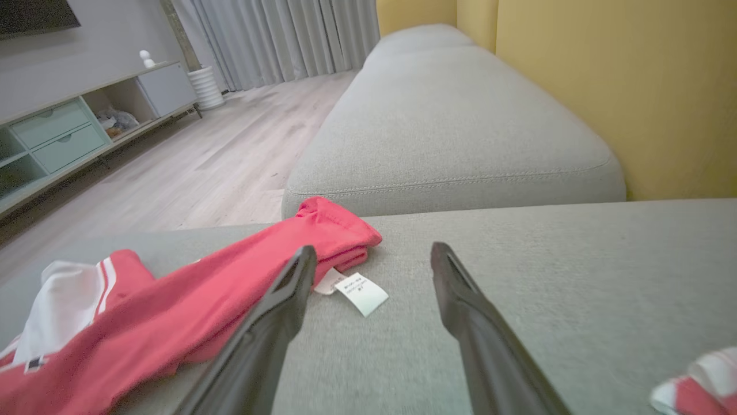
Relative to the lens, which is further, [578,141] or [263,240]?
[578,141]

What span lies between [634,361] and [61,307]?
0.430 metres

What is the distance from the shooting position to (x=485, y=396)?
0.063 metres

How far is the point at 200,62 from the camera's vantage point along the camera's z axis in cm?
285.2

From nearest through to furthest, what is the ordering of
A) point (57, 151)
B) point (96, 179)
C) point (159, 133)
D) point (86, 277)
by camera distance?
point (86, 277)
point (57, 151)
point (96, 179)
point (159, 133)

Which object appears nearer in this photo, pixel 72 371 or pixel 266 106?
pixel 72 371

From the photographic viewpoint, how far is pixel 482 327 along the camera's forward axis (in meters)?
0.074

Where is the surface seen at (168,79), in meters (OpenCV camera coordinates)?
(-1.625, -1.227, 2.240)

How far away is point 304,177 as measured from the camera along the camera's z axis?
499mm

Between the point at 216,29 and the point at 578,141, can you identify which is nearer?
the point at 578,141

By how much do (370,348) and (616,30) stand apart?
0.616 meters

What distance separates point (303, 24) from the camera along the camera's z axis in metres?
2.951

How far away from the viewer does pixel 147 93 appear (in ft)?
6.777

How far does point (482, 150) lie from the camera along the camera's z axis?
44.0 cm

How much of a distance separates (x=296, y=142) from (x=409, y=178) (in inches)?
54.07

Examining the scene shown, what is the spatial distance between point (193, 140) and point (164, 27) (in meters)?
1.459

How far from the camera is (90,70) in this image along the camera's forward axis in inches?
77.52

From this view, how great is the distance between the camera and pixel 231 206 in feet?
3.911

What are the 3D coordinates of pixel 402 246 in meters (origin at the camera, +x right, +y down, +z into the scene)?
(0.030, 0.014, 0.262)

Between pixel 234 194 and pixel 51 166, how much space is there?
47.55 inches

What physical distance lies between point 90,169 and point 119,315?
8.502 ft

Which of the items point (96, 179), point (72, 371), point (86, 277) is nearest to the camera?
point (72, 371)

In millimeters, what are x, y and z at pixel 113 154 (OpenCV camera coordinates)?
(-2021, -613, 2180)
